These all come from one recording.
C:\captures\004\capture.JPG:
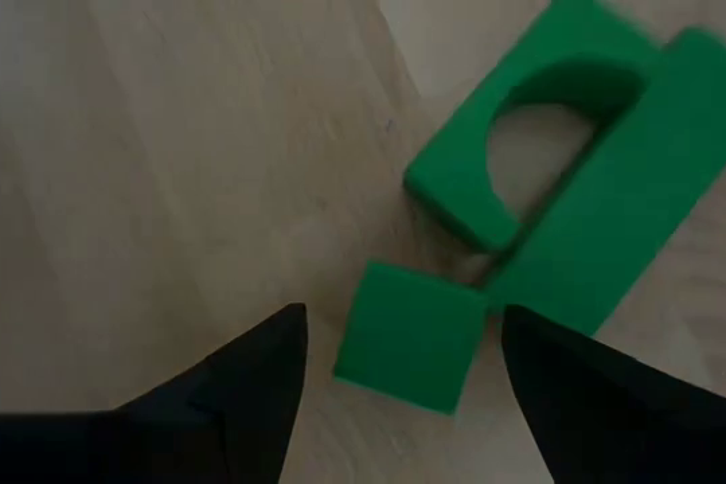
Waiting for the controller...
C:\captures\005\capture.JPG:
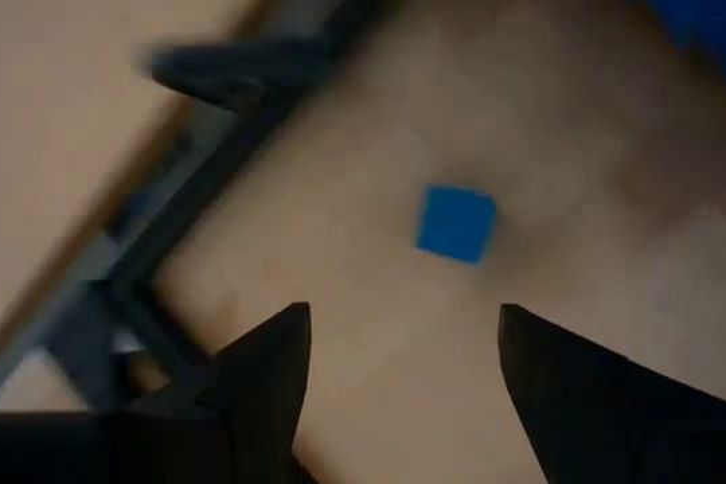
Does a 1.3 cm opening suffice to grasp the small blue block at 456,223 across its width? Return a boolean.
false
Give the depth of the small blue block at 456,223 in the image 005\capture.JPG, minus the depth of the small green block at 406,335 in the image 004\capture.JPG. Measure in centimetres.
9.8 cm
